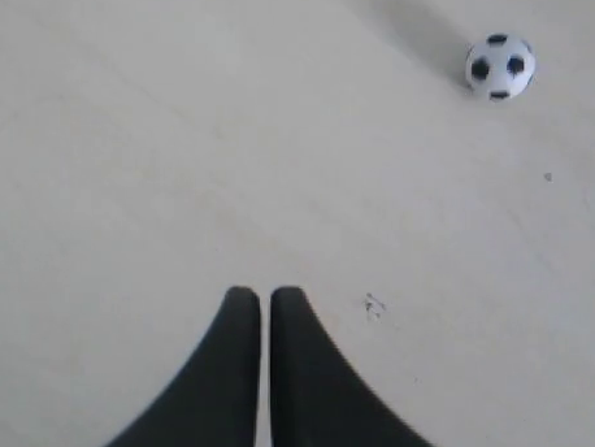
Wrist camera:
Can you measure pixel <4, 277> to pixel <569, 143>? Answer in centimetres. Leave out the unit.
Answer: 31
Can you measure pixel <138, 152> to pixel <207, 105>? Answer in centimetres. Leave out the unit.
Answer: 4
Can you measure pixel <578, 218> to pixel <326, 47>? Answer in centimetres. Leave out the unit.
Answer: 17
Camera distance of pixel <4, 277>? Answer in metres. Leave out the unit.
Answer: 0.30
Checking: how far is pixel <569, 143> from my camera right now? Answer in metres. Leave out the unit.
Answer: 0.38
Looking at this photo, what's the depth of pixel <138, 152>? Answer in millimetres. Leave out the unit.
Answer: 324
